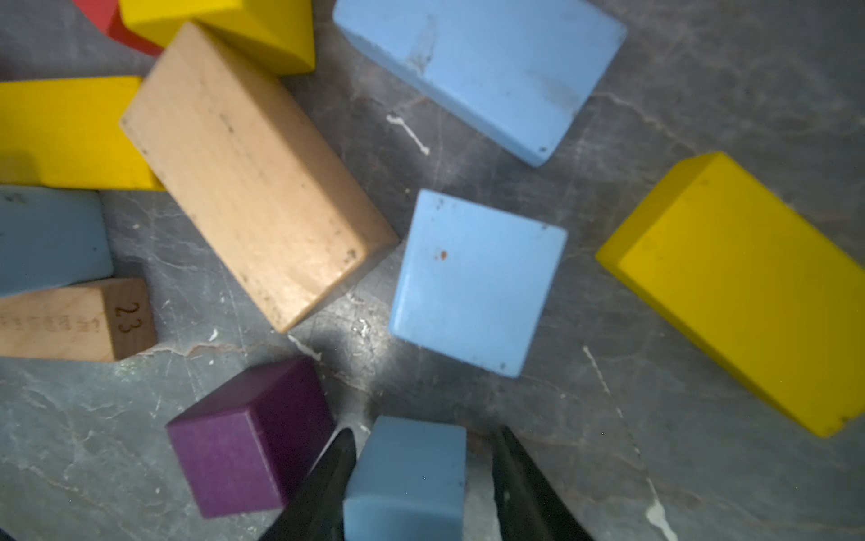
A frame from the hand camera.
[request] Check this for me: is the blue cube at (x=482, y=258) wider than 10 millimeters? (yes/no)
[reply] Yes.
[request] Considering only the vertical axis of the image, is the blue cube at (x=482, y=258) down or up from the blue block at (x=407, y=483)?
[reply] Up.
